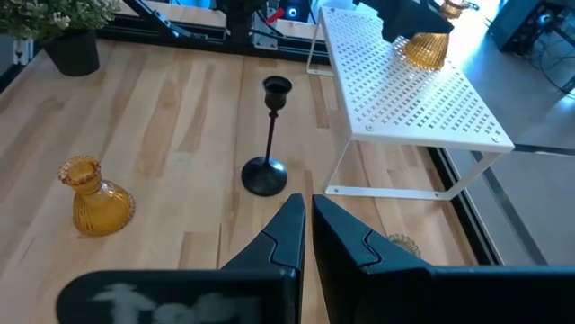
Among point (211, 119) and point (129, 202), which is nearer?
point (129, 202)

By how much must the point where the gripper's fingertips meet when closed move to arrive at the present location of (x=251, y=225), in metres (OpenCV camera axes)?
(-0.056, 0.068, 0.280)

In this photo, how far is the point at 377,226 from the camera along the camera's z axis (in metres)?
0.420

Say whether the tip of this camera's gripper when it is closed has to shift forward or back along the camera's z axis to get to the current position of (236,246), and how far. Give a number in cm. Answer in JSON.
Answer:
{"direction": "forward", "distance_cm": 26.0}

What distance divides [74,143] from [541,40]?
3840 mm

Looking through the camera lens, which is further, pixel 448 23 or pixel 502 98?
pixel 502 98

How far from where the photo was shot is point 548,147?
2015mm

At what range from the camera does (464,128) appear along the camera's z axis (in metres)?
0.372

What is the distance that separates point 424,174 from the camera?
0.499 metres

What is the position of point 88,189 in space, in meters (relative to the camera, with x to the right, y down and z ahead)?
(-0.211, 0.031, 0.310)

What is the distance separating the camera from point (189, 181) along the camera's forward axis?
0.416 m

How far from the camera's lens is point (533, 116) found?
223.5 cm

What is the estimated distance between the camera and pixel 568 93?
100.20 inches

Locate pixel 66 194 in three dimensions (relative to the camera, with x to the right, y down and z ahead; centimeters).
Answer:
(-28.3, 4.5, 37.4)

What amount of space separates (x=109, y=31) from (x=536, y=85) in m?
3.272

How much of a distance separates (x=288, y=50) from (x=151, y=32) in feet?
0.948

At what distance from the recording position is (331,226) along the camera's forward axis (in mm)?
79

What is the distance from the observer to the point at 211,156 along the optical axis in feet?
1.476

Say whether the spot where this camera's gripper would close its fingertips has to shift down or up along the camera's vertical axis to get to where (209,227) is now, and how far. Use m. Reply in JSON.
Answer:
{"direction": "down", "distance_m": 0.068}

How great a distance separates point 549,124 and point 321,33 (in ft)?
7.987

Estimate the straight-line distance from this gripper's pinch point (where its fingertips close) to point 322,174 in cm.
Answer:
35.7

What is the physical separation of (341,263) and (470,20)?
4180mm

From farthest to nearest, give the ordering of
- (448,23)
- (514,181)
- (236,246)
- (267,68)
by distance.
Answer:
1. (514,181)
2. (267,68)
3. (448,23)
4. (236,246)

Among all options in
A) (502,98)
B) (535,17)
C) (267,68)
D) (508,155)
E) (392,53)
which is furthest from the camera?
(535,17)

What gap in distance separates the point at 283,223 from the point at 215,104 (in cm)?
47.6

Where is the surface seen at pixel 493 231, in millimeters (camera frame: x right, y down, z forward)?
(1072, 368, 1492)

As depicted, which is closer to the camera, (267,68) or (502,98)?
(267,68)
